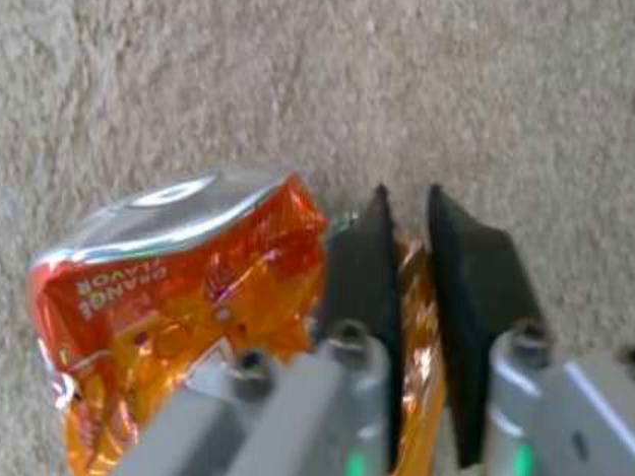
**Question:** does the point at x=33, y=196 sit closer to the lens than the point at x=495, y=196 does
1) Yes
2) No
**Answer:** 2) No

**Question:** does the point at x=605, y=313 sit closer to the lens than the point at x=37, y=475 does
1) Yes
2) No
**Answer:** 1) Yes

**Question:** does the point at x=540, y=42 sit closer to the lens than the point at x=557, y=454 does
1) Yes
2) No
**Answer:** 2) No

